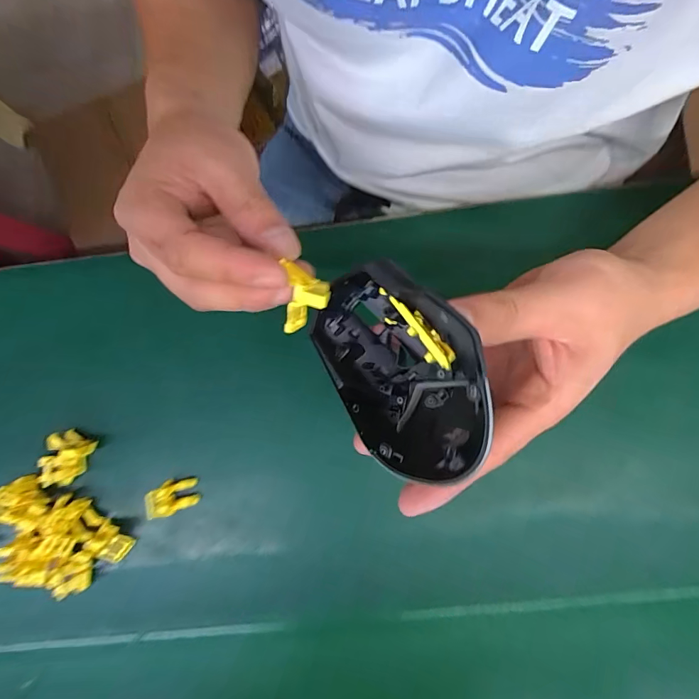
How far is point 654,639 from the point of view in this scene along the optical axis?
60.1 centimetres

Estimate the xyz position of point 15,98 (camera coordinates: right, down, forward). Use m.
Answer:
(-0.884, -0.664, 1.088)

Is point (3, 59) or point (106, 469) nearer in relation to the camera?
point (106, 469)

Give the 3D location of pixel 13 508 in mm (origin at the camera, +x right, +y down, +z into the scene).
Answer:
(-246, 116, 301)

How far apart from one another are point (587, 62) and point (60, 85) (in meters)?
1.481

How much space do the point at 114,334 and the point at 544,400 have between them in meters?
0.330

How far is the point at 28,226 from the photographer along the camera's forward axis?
46.82 inches

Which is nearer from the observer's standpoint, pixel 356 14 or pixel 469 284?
pixel 356 14

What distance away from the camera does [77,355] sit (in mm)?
342

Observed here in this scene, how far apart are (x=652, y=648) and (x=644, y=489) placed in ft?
1.201

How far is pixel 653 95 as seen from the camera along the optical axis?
0.760 feet

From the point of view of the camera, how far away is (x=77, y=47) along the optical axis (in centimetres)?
121.3

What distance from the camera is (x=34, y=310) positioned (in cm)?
33.8

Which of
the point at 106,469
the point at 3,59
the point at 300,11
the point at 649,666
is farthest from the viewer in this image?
the point at 3,59

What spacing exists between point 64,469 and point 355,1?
374mm

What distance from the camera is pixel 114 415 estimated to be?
337 mm

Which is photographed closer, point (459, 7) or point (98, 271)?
point (459, 7)

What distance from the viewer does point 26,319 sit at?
1.111 feet

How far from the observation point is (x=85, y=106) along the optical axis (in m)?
1.200

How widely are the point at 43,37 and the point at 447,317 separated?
1.614m

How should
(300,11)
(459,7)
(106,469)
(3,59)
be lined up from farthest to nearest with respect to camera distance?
(3,59) > (106,469) > (300,11) > (459,7)

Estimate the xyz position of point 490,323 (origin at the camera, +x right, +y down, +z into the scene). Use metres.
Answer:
(0.067, -0.012, 0.194)

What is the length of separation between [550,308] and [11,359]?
40.1 cm
